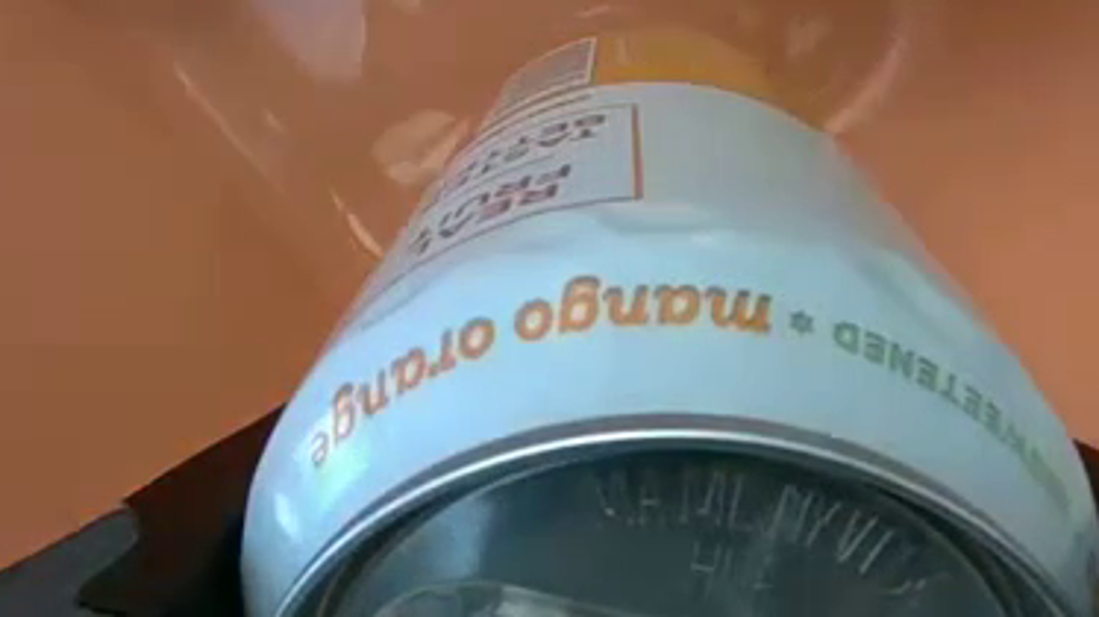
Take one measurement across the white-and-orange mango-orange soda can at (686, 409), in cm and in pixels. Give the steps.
True span ≈ 5.7 cm
Edge pixels: (286, 409), (1050, 409)
Span in the image = 1050 - 286 = 764 px
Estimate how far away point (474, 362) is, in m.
0.064
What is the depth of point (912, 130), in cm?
18.9
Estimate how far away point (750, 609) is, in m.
0.063
